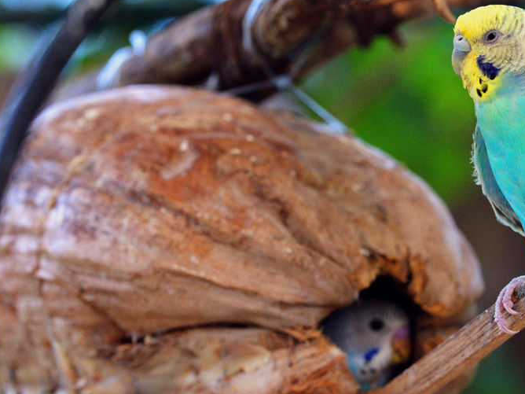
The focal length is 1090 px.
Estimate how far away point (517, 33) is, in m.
0.237
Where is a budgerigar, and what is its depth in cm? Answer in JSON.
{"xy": [370, 338], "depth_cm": 34.0}
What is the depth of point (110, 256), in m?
0.300
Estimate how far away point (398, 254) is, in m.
0.321
